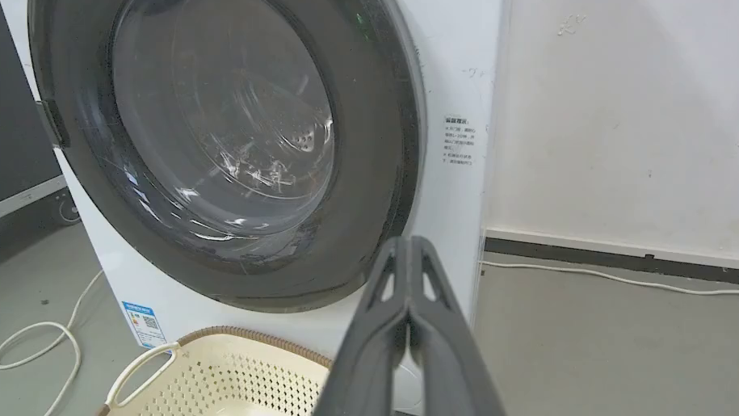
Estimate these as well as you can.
Straight-line distance, the cream perforated basket at (152, 390) to the point at (312, 38)? Measure in millimetres. Tell me briefly. -> Looks like 523 mm.
Point to the white washing machine, then give the depth in millimetres. -> (462, 36), 344 mm
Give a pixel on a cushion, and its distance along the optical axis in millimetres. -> The camera can't see the cushion from here.
